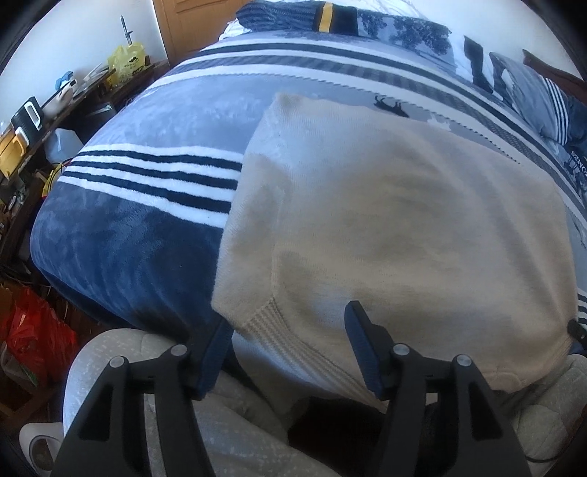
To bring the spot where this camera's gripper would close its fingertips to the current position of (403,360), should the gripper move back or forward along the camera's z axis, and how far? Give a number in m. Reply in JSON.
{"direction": "back", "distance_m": 0.065}

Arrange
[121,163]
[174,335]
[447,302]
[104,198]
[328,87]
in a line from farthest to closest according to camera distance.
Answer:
1. [328,87]
2. [121,163]
3. [104,198]
4. [174,335]
5. [447,302]

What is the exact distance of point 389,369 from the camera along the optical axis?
0.067m

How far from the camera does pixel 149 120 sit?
282mm

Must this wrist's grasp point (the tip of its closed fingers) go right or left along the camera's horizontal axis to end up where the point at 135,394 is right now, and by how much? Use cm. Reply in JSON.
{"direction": "left", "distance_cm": 5.5}

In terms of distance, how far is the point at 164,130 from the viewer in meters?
0.259

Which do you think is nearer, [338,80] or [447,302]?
[447,302]

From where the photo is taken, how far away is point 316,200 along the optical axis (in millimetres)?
165

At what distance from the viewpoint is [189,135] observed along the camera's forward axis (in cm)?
24.6

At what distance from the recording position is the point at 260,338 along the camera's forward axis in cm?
11.7

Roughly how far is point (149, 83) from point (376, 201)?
1738 mm

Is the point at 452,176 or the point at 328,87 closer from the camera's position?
the point at 452,176

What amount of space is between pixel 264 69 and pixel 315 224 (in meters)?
0.406

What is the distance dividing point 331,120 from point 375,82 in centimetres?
26.9

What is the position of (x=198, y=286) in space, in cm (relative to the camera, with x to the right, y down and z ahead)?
(-7.1, 3.1, 16.0)

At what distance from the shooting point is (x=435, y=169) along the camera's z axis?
172 millimetres

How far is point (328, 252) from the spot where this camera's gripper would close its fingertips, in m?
0.043

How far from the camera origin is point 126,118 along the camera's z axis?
0.307 metres

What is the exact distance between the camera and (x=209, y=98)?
29.3 centimetres

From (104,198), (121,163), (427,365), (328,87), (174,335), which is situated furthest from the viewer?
(328,87)

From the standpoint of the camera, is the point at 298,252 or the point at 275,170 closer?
the point at 298,252

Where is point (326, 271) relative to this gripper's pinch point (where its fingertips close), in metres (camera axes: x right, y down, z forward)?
(0.023, -0.019, 0.010)

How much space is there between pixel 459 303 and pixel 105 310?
0.337m

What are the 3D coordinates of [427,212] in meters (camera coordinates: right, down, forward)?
(0.113, -0.029, 0.162)

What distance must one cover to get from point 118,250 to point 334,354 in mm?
209

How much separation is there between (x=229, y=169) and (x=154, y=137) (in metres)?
0.160

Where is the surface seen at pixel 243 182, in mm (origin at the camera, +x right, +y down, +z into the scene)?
(-35, -48, 162)
